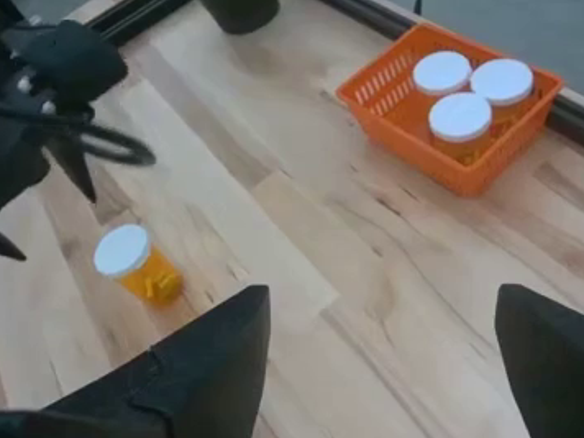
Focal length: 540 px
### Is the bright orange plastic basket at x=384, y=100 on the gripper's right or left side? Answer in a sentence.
With the gripper as reference, the bright orange plastic basket at x=384, y=100 sits to the right.

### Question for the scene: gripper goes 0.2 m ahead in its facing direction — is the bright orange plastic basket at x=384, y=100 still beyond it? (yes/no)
yes

